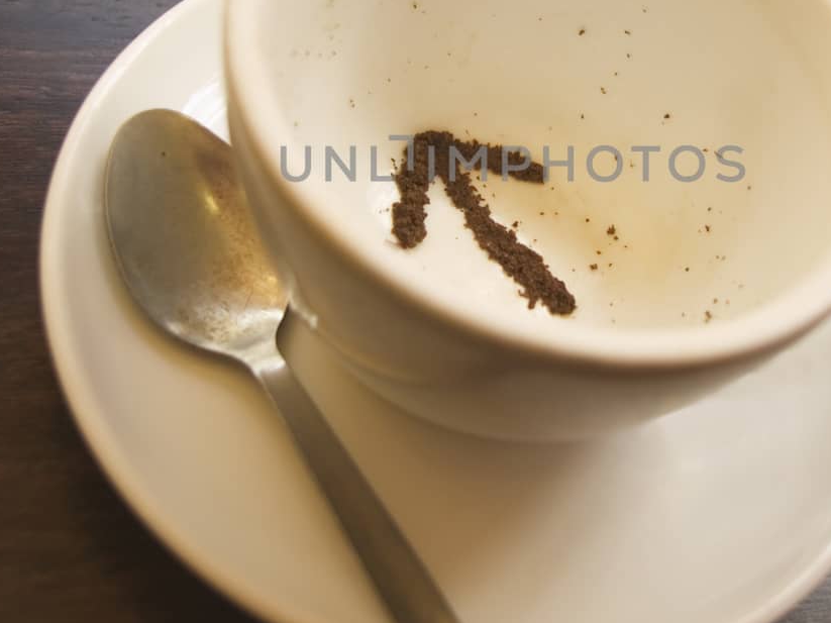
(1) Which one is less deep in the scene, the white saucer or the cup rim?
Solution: The cup rim.
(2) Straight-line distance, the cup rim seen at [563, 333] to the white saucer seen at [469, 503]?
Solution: 4.7 cm.
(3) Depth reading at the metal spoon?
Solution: 24.7 cm.
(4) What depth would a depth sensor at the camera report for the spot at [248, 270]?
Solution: 25.3 cm.
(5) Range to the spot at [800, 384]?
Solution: 26.3 cm.
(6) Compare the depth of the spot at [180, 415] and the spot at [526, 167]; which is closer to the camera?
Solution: The spot at [180, 415].
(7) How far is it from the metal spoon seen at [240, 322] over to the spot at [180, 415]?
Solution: 1.8 cm.
